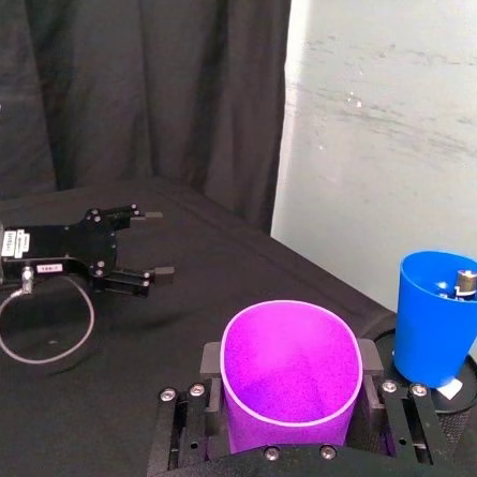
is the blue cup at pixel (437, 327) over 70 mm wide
No.

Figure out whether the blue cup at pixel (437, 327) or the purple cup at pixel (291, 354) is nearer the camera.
The purple cup.

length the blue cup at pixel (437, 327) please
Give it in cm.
9.4 cm.

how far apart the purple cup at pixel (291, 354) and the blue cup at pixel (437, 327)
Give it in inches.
5.5 in.

